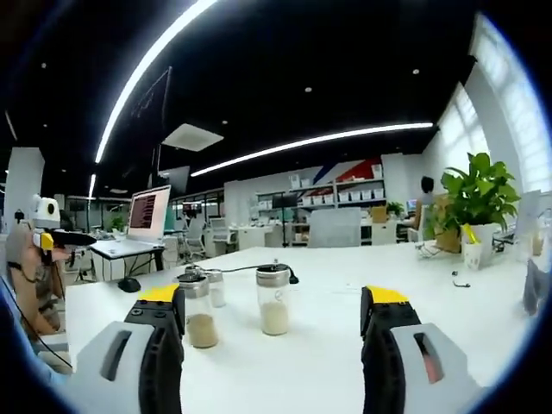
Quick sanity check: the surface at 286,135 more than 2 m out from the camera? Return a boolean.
True

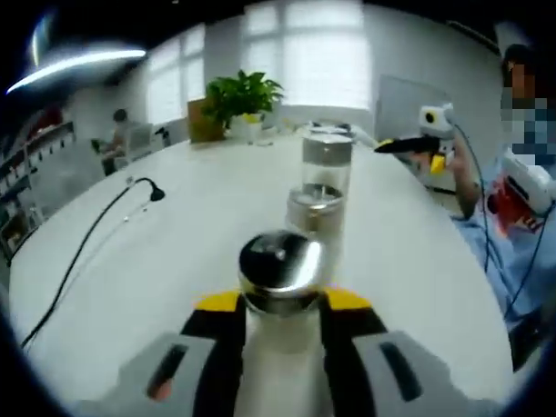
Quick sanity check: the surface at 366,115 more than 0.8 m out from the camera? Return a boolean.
True

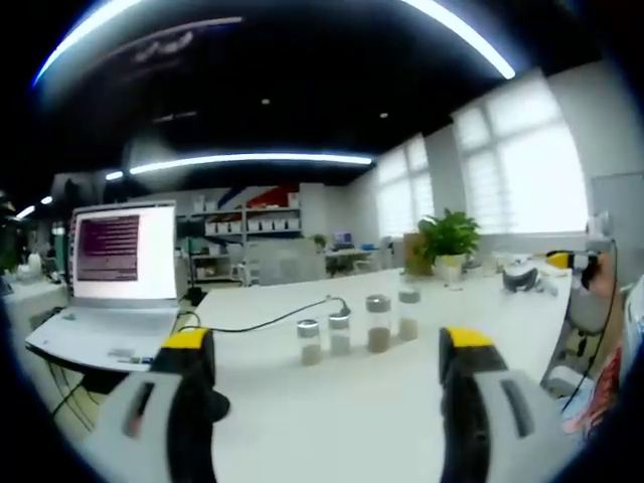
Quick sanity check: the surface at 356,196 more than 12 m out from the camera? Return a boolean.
False

